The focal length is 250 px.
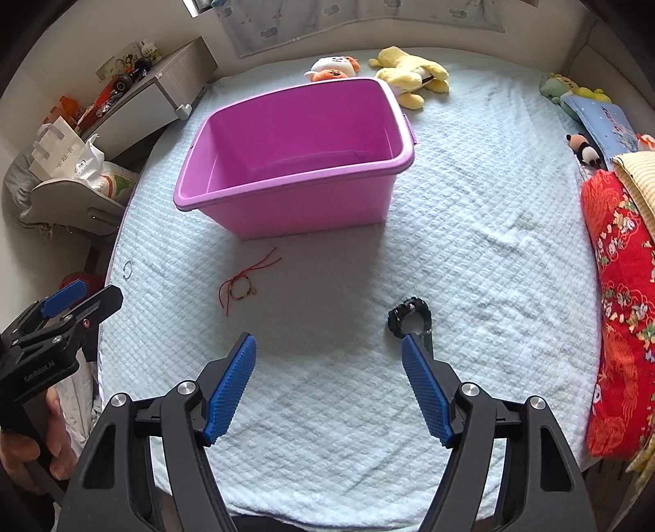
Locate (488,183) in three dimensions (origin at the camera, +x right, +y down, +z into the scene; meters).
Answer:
(0.354, -0.214, 0.448)

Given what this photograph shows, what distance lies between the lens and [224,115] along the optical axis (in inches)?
15.64

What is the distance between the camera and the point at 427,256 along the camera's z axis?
0.421m

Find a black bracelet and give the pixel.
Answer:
[409, 315]

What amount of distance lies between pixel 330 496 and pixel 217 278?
0.476 m

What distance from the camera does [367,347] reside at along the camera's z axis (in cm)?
39.4

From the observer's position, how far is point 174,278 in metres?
0.501

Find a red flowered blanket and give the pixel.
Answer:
[622, 307]

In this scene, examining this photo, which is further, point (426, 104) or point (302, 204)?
point (426, 104)

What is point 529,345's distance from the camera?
1.110 feet

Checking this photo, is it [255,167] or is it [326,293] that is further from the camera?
[255,167]

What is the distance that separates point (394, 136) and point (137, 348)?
2.304ft

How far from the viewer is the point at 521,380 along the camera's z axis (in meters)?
0.321

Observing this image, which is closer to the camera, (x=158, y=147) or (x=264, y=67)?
(x=158, y=147)

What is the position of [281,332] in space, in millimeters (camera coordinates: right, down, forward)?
(-82, 92, 427)

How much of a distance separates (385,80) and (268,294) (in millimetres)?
614

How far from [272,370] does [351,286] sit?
0.658 ft

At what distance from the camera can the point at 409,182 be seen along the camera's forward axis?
47.2 centimetres

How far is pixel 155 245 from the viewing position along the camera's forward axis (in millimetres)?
548
